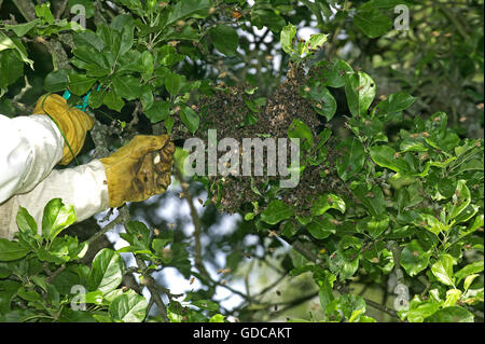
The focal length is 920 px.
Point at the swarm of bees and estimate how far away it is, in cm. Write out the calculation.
Location: (266, 124)
Edge pixels: (225, 87), (309, 210)
Apparent size = √((309 − 225)² + (210 − 87)²) = 149 px
Real size ≈ 25.1 cm
Depth = focal length × real size ÷ apparent size = 920 × 25.1 ÷ 149 = 155.0 cm
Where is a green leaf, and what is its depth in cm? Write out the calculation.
Location: (452, 315)
Edge pixels: (426, 319), (472, 314)
Apparent size = √((472 − 426)² + (319 − 314)²) = 46 px
Real size ≈ 6.9 cm
Depth = focal length × real size ÷ apparent size = 920 × 6.9 ÷ 46 = 138.0 cm
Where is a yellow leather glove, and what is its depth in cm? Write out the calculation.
Location: (139, 169)
Edge pixels: (109, 196), (170, 141)
Apparent size = √((170 − 109)² + (196 − 141)²) = 82 px
Real size ≈ 14.2 cm
Depth = focal length × real size ÷ apparent size = 920 × 14.2 ÷ 82 = 159.3 cm
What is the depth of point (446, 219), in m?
1.51
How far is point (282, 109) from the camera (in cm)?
152.6
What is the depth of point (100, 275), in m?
1.43
